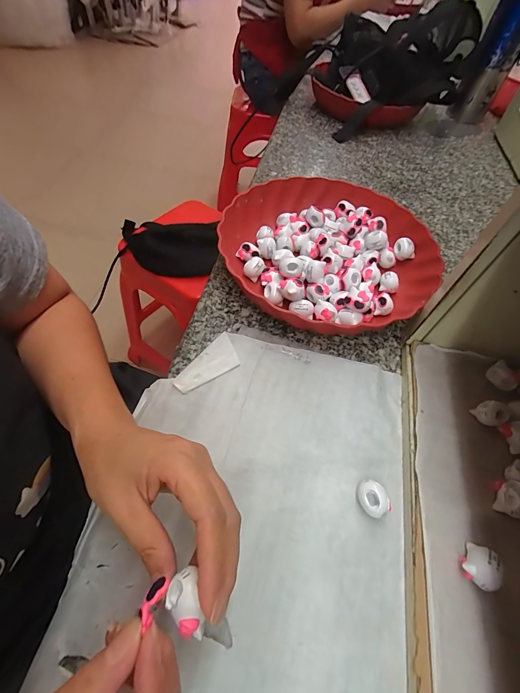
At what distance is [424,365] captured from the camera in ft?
1.013

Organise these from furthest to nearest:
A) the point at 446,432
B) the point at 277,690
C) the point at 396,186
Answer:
the point at 396,186
the point at 446,432
the point at 277,690

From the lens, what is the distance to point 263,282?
357 mm

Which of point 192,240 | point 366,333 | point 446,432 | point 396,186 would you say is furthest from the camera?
point 192,240

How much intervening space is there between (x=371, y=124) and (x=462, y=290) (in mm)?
574

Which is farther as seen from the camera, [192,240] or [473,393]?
[192,240]

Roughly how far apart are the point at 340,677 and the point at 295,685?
0.028 m

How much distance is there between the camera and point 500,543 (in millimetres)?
231

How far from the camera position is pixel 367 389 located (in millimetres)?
302

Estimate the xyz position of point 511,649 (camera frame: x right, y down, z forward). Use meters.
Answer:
(0.154, 0.185, 0.202)

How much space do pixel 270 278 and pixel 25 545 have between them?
30.3 centimetres

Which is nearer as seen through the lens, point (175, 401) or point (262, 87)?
point (175, 401)

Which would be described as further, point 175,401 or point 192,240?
point 192,240

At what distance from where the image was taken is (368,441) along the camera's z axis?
277 mm

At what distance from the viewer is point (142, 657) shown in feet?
0.437

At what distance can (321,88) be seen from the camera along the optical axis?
2.131 feet

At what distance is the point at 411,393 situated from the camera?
29.4 cm

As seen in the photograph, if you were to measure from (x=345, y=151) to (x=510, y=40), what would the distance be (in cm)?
36.6

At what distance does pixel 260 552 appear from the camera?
0.227 meters

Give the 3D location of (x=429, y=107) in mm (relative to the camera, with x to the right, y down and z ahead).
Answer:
(382, -539, 718)

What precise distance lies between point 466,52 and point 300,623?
0.929m

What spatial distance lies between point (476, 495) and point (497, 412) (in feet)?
0.232

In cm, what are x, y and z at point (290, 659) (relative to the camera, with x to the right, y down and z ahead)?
(1.8, 18.8, 19.9)
